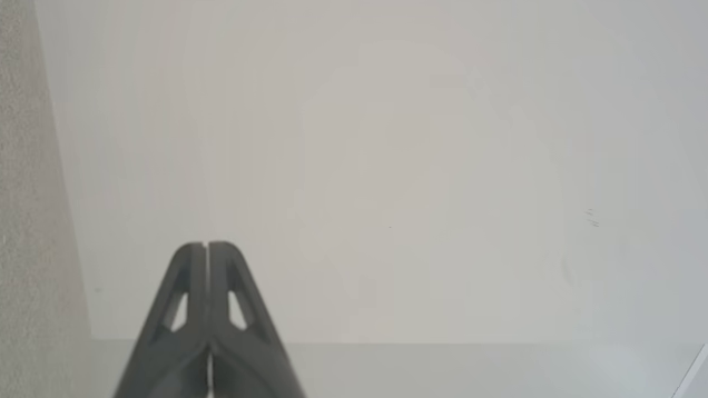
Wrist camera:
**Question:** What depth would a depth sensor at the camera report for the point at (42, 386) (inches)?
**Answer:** The camera depth at the point at (42, 386) is 13.1 inches.

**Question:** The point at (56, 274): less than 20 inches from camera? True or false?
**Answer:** true

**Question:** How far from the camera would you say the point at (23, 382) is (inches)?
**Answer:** From the look of it, the point at (23, 382) is 11.8 inches from the camera.

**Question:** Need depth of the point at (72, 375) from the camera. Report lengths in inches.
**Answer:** Along the camera's viewing axis, the point at (72, 375) is 16.2 inches out.

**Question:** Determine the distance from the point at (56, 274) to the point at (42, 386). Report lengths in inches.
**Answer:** The distance separating the point at (56, 274) and the point at (42, 386) is roughly 3.3 inches.

